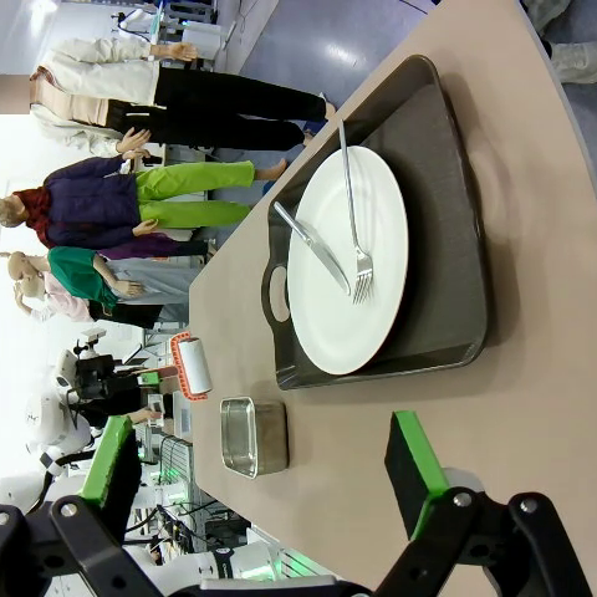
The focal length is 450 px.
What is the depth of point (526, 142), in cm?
29.5
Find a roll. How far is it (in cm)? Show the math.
Location: (190, 348)
Edges: (188, 338), (201, 393)
Apparent size = sqrt((201 - 188)^2 + (393 - 338)^2) = 57 px
Actual size: about 10.4 cm
Depth = focal length * actual size / apparent size = 450 * 10.4 / 57 = 82.1 cm
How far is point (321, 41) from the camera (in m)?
2.219
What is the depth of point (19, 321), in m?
3.889
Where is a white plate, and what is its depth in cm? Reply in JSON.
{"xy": [340, 332], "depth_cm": 51.7}
